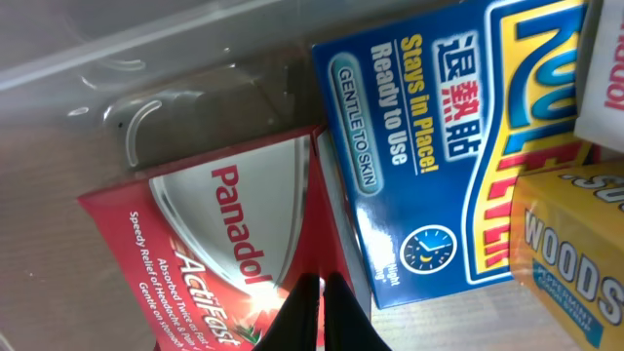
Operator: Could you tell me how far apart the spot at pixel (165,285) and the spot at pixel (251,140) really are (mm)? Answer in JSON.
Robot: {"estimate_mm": 60}
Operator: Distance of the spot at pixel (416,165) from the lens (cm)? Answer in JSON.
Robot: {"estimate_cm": 10.0}
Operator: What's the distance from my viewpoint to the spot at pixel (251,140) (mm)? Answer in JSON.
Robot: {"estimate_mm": 125}
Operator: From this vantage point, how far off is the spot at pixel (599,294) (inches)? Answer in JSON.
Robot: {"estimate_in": 3.0}
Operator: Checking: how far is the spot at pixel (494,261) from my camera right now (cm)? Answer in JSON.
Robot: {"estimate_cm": 11.5}
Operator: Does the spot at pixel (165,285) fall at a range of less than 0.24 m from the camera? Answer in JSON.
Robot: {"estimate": true}
